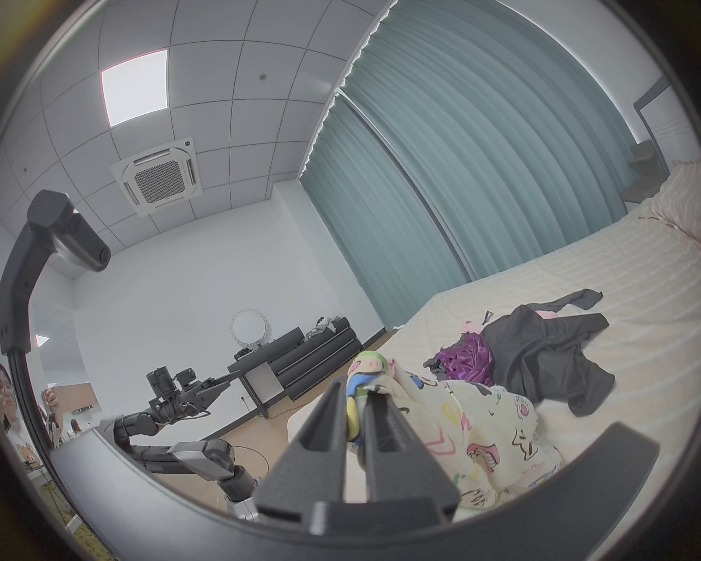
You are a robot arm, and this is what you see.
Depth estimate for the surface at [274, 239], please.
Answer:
~285.1 centimeters
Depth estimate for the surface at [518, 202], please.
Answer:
~101.2 centimeters
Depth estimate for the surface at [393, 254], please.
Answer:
~213.5 centimeters
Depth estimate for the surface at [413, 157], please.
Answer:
~146.8 centimeters
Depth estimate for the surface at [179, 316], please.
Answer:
~193.3 centimeters
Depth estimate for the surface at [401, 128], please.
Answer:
~140.5 centimeters
